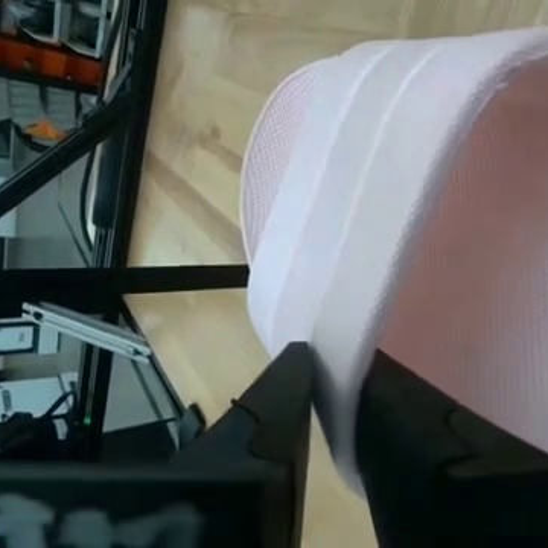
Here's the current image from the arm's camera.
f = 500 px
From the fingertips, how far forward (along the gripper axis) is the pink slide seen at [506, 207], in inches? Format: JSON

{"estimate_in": 1.4}

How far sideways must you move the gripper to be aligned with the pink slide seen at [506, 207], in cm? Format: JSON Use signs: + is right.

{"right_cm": 5.2}

